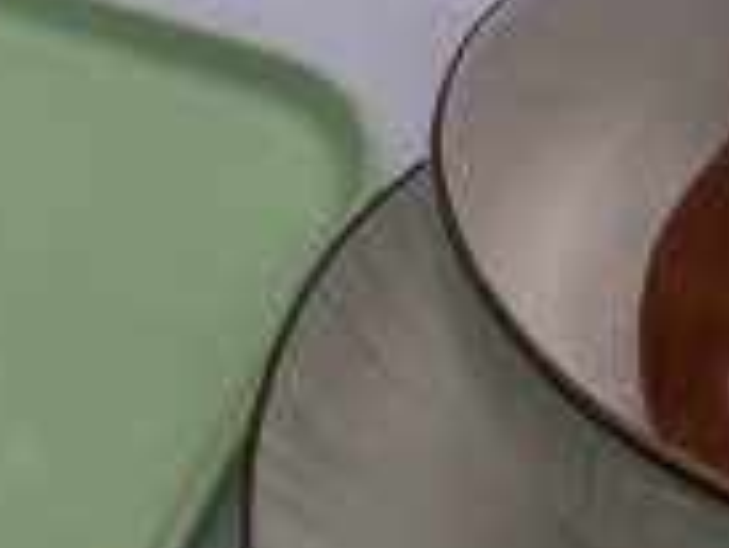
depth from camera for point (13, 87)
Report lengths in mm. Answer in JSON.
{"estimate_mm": 265}
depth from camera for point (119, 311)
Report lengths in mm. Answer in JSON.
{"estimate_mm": 229}
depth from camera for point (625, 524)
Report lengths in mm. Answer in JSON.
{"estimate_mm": 150}
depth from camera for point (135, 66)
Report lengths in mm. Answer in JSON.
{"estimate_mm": 270}
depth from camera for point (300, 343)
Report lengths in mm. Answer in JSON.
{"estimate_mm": 194}
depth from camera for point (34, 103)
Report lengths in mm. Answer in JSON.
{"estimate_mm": 262}
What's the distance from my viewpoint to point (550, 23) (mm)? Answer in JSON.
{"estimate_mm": 191}
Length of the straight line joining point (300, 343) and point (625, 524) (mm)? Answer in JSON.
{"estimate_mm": 65}
